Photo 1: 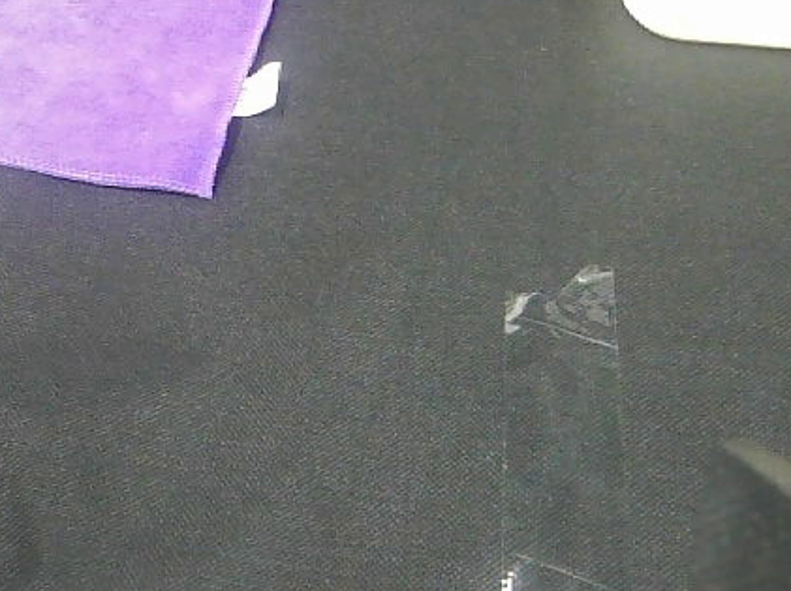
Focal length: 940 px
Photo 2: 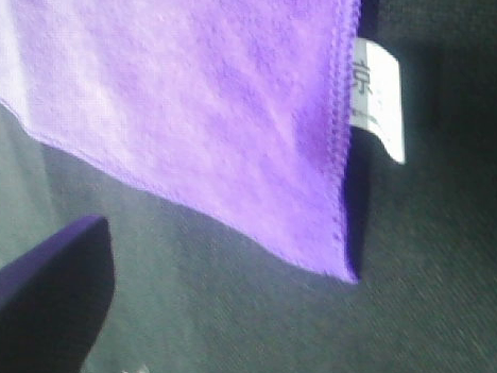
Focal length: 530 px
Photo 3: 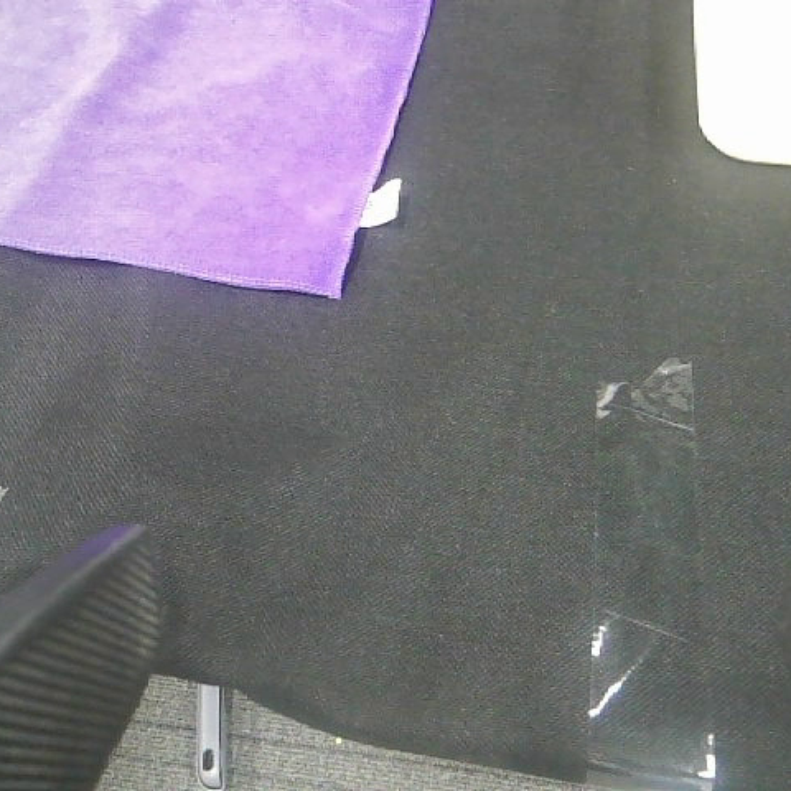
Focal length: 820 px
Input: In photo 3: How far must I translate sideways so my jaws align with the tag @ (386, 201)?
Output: left 38 millimeters
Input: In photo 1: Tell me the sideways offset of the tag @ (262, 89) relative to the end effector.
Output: left 29 millimeters
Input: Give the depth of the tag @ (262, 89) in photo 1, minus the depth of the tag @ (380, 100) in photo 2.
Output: 341 millimeters
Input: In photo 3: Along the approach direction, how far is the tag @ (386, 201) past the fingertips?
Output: 375 millimeters
